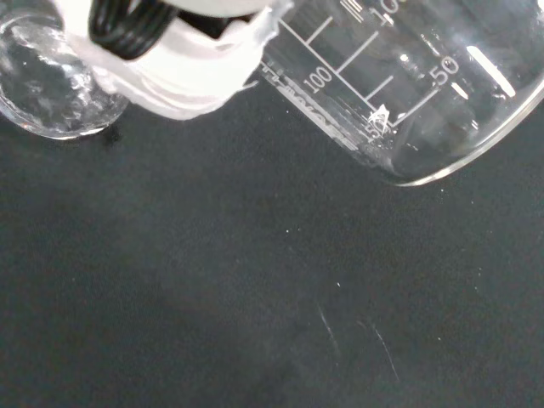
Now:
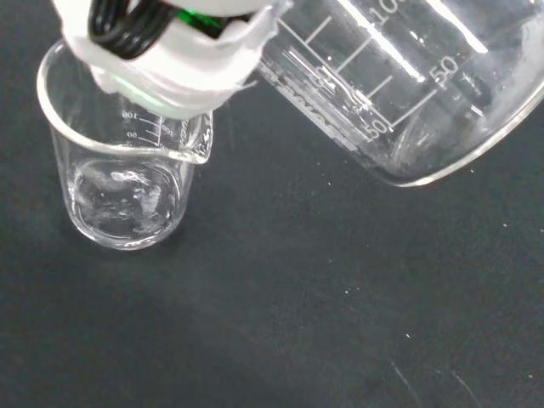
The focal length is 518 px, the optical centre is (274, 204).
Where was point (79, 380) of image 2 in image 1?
out of view
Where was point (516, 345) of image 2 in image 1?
[431, 308]
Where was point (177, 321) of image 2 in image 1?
[101, 232]
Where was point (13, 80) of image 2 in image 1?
out of view
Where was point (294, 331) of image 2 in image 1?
[229, 263]
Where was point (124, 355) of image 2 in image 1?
[33, 261]
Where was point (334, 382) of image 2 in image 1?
[261, 322]
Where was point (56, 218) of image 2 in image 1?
out of view
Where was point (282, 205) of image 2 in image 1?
[236, 124]
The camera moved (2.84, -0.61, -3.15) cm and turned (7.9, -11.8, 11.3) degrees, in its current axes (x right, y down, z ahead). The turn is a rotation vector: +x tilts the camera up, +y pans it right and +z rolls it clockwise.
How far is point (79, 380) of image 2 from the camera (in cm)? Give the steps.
Match in image 1: out of view, so can't triangulate
Estimated depth ≈ 24.0 cm
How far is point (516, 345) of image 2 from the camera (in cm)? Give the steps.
Match in image 1: (431, 308)
Lens distortion: small
Corrected for the turn = (431, 308) rotated by (-7.9, 11.8, -11.3) degrees = (593, 349)
Parallax in x = 593 - 516 = 77 px
Pixels from centre = 593 - 274 = 319 px
Depth = (focal length × move right - pixels from centre × move ahead) / parallax = (518 × 2.84 - 319 × (-3.15)) / 77 = (1471.12 - (-1004.85)) / 77 = 2475.97 / 77 = 32.2 cm
